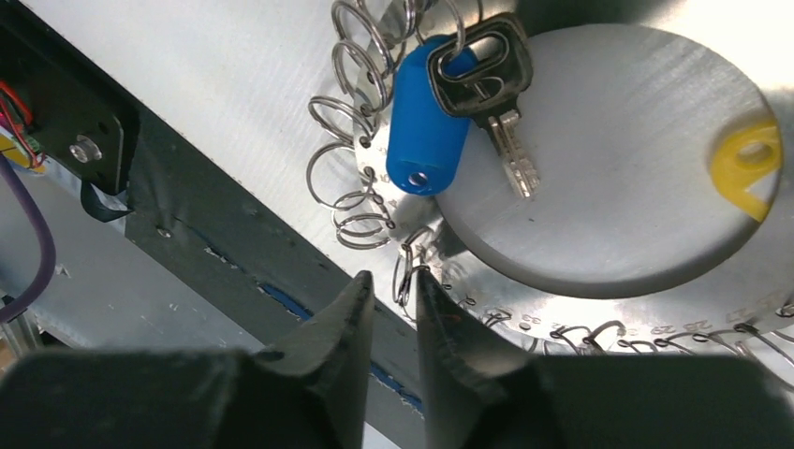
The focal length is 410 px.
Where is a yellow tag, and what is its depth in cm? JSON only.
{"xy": [737, 170], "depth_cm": 9.3}
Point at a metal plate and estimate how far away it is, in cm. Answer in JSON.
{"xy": [740, 290], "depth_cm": 10.9}
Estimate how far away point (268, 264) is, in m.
0.211
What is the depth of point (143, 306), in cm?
33.0
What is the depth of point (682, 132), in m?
0.095
